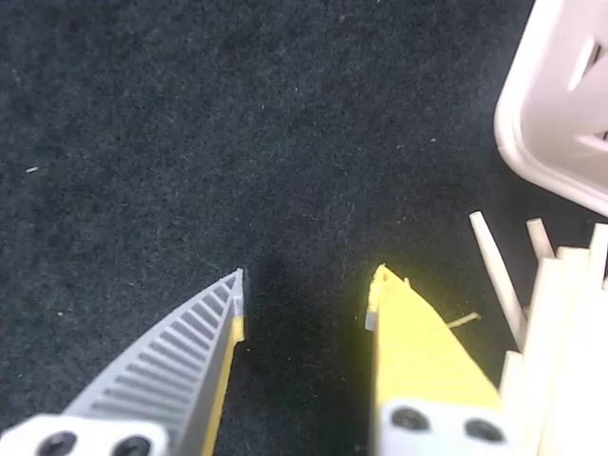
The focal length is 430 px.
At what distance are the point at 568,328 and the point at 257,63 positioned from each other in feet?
0.398

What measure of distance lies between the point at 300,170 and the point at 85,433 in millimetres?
89

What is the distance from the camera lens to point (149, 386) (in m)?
0.084

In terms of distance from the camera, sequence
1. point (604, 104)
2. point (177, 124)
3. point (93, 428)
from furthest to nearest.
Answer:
point (177, 124), point (604, 104), point (93, 428)

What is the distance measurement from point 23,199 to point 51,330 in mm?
39

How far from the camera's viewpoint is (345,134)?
0.441 feet

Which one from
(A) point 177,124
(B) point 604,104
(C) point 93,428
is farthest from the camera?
(A) point 177,124

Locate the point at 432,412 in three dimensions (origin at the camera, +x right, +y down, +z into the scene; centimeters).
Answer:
(2.4, 3.3, 7.6)

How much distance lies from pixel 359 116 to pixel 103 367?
0.109 metres

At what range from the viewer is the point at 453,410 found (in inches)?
3.00

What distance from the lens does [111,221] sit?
128mm

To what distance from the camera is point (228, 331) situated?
106mm

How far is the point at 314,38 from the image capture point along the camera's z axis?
0.432ft

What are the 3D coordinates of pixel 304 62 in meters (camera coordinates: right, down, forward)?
(0.003, -0.049, 0.132)

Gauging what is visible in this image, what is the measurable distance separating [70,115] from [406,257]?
110 millimetres

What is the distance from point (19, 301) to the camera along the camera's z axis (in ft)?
0.415

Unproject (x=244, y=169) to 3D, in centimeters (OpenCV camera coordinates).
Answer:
(-1.5, -1.6, 13.1)

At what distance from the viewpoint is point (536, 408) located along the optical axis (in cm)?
12.8

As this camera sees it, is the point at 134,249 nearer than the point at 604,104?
No

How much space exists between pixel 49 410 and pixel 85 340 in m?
0.024

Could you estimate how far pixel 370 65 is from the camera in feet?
0.440
